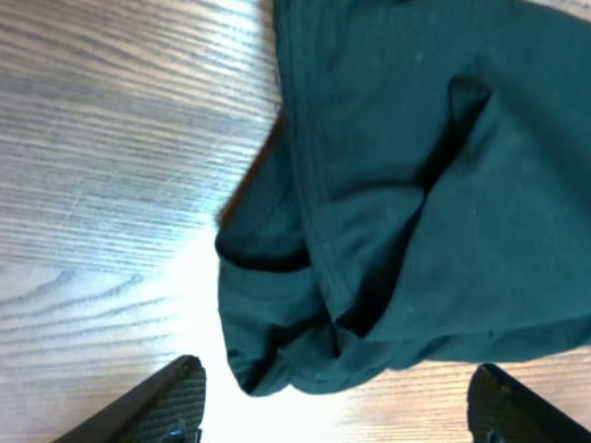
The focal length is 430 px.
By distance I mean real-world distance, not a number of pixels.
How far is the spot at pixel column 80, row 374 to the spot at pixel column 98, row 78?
165 millimetres
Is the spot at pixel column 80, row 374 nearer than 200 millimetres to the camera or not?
no
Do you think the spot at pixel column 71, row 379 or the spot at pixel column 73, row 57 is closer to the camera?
the spot at pixel column 73, row 57
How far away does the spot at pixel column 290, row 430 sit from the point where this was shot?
305 millimetres
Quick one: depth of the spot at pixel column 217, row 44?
177 millimetres
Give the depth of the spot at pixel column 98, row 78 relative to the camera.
178 millimetres
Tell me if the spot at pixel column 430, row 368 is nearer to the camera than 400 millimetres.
yes
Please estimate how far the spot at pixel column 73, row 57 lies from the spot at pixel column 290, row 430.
261 millimetres
